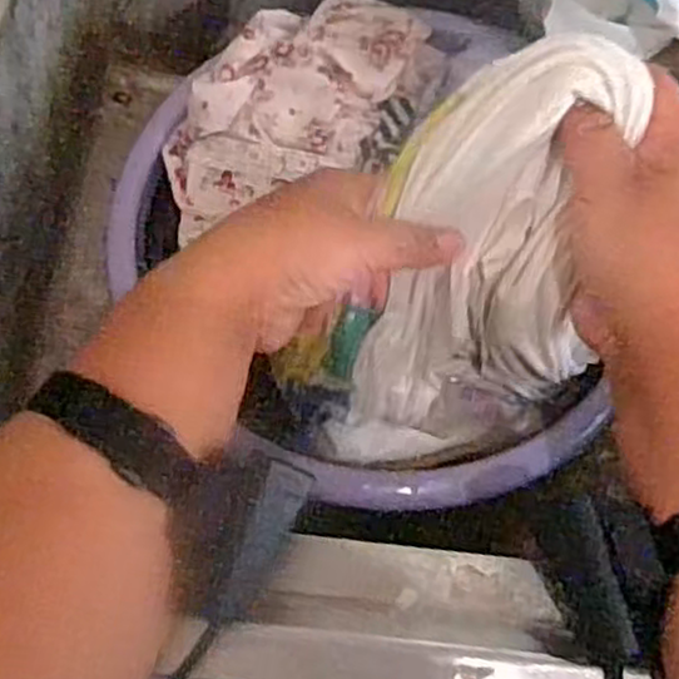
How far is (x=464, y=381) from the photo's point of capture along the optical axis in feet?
1.794

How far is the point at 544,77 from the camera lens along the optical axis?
397mm

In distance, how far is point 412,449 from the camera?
53.2 cm

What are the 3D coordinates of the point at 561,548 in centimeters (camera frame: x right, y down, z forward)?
(12.0, 11.2, 49.6)

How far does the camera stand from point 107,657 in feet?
1.207

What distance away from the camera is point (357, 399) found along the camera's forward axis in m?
0.501

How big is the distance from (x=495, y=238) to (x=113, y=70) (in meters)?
0.415

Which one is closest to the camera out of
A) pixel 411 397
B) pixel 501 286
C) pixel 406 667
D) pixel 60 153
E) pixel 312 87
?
pixel 406 667

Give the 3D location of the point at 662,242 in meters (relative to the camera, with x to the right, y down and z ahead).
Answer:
(0.132, -0.040, 0.379)

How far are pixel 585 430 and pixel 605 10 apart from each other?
0.242 meters

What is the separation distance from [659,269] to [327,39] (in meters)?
0.295

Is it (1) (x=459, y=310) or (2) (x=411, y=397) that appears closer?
(1) (x=459, y=310)

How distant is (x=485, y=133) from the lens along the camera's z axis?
409 mm

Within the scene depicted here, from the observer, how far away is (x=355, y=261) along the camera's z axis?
40.0 cm

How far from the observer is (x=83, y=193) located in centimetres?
69.9

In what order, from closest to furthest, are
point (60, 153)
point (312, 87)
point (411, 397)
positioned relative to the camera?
point (411, 397), point (312, 87), point (60, 153)

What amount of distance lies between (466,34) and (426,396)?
24.4cm

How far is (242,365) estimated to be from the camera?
0.407 metres

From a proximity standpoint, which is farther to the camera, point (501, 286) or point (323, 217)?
point (501, 286)

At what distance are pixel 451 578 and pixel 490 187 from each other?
178 mm

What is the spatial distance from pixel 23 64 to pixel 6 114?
0.045m

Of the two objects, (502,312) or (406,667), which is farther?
(502,312)

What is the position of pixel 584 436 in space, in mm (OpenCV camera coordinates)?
(134, 53, 504)
